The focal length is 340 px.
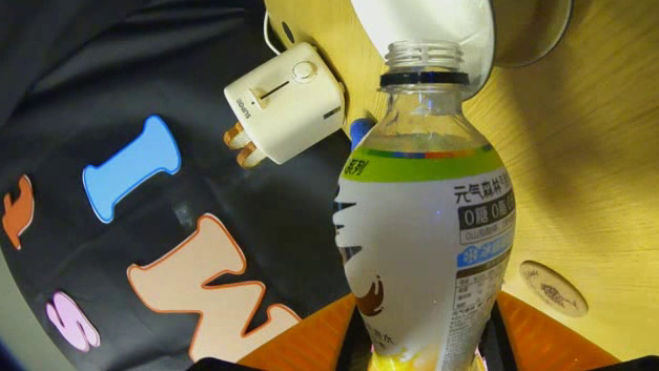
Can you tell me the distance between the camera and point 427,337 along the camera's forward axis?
0.095 metres

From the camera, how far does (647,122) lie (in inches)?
4.09

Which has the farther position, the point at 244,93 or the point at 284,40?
the point at 284,40

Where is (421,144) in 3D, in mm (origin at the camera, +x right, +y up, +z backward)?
(25, 13, -90)

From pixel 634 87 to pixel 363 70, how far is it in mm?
367

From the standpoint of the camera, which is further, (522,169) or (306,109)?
(306,109)

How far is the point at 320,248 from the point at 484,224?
0.642 meters

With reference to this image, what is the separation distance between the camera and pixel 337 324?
113 mm

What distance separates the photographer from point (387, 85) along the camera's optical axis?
96mm

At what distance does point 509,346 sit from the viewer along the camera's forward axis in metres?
0.084

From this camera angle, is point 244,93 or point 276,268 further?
point 276,268

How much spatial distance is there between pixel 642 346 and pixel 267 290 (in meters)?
0.660

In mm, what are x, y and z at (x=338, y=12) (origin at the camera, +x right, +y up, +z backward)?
(-2, 243, -372)

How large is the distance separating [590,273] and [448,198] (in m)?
0.269

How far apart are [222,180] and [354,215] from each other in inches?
27.32

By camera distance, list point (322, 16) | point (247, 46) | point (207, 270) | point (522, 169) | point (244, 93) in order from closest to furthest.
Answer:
point (522, 169)
point (322, 16)
point (244, 93)
point (207, 270)
point (247, 46)

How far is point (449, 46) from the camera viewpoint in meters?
0.088

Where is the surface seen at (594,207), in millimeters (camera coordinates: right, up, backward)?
(182, -23, -182)

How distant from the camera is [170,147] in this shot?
29.74 inches

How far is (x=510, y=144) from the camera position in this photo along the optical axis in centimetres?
23.2

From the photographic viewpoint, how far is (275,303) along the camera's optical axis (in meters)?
0.673

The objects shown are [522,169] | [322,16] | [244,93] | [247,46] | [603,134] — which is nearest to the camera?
[603,134]

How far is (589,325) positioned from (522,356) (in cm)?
36.5
